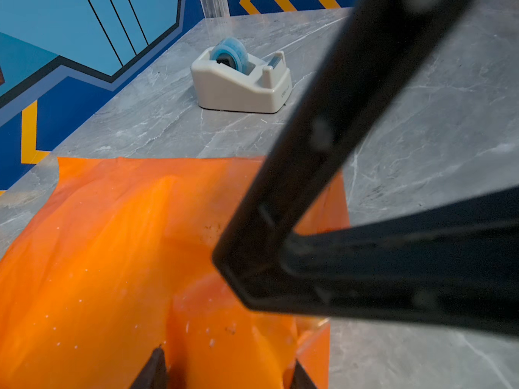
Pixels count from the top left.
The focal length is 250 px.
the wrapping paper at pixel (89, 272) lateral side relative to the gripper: Left
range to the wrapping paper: 5 inches
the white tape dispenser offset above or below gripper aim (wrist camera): Up by 3 inches
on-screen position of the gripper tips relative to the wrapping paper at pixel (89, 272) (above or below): Below
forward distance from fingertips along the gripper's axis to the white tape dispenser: 10 inches
